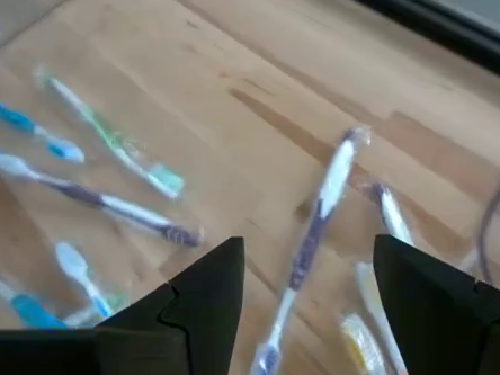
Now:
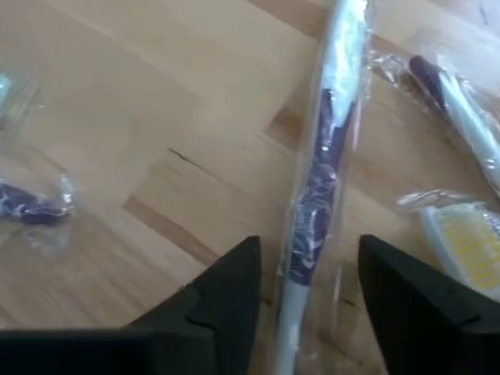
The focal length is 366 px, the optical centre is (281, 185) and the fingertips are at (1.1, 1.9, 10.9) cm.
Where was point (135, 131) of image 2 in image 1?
[233, 207]
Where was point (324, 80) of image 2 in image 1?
[320, 193]
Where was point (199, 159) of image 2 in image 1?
[259, 224]
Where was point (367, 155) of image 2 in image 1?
[337, 229]
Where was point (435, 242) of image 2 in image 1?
[360, 281]
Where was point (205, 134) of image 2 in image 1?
[263, 212]
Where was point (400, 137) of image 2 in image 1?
[358, 221]
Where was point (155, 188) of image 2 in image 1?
[238, 235]
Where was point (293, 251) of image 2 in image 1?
[291, 275]
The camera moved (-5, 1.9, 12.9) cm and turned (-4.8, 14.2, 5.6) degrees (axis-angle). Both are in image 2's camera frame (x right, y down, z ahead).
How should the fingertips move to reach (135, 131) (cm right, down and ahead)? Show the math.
Same point in image 1: (233, 207)
Lens distortion: small
Corrected for the turn = (233, 207) rotated by (4.8, -14.2, -5.6) degrees = (137, 186)
Disparity in y = 186 - 131 = 55 px
Pixels from centre = 186 - 185 = 1 px
Depth = (focal length × move down - pixels from centre × move ahead) / disparity = (366 × 1.9 - 1 × 12.9) / 55 = (695.4 - 12.9) / 55 = 682.5 / 55 = 12.4 cm
Right of the camera = (x - centre x) × depth / focal length = (135 - 281) × 12.4 / 366 = -4.9 cm
Down from the camera = (y - centre y) × depth / focal length = (131 - 185) × 12.4 / 366 = -1.8 cm
Offset = (right, down, depth) - fingertips = (-4.9, -1.8, 12.4) - (1.1, 1.9, 10.9) = (-6.0, -3.7, 1.5) cm
Would the fingertips close on that exact spot? no
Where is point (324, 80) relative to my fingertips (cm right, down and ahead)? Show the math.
Same point in image 1: (320, 193)
Lens distortion: small
Corrected for the turn = (320, 193) rotated by (4.8, -14.2, -5.6) degrees = (228, 163)
Disparity in x = 228 - 324 = -96 px
Pixels from centre = 228 - 281 = -53 px
Depth = (focal length × move right - pixels from centre × move ahead) / disparity = (366 × (-5) - (-53) × 12.9) / (-96) = (-1830 - (-683.7)) / (-96) = -1146.3 / (-96) = 11.9 cm
Right of the camera = (x - centre x) × depth / focal length = (324 - 281) × 11.9 / 366 = 1.4 cm
Down from the camera = (y - centre y) × depth / focal length = (80 - 185) × 11.9 / 366 = -3.4 cm
Offset = (right, down, depth) - fingertips = (1.4, -3.4, 11.9) - (1.1, 1.9, 10.9) = (0.3, -5.3, 1.0) cm
Would the fingertips close on that exact spot? no
